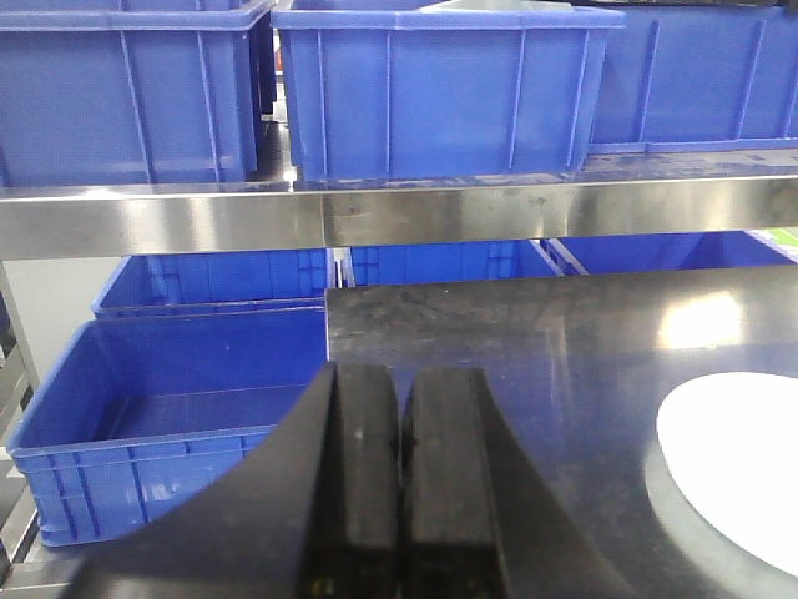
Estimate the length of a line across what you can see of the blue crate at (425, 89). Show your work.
True size ~ 32.0 cm
Endpoints: (286, 89), (597, 89)
Apparent size = 597 - 286 = 311 px
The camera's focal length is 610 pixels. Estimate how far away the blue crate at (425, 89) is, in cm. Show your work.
Depth = focal length * true size / apparent size = 610 * 32.0 / 311 = 62.8 cm
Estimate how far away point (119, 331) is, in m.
1.075
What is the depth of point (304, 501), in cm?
7.3
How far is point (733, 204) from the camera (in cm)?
63.1
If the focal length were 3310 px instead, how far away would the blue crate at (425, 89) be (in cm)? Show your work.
Depth = focal length * true size / apparent size = 3310 * 32.0 / 311 = 340.6 cm
